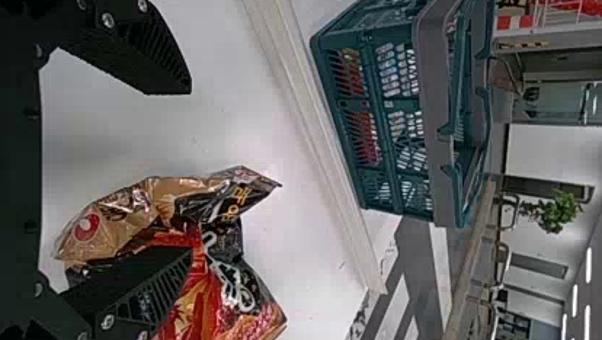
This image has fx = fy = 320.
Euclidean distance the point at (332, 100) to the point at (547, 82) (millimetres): 10580
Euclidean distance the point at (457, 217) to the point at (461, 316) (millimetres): 6813
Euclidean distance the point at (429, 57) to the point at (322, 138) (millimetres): 141
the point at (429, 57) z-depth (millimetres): 305
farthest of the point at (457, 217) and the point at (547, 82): point at (547, 82)
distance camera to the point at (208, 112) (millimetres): 278
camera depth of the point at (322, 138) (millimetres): 371
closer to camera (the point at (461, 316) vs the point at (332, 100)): point at (332, 100)
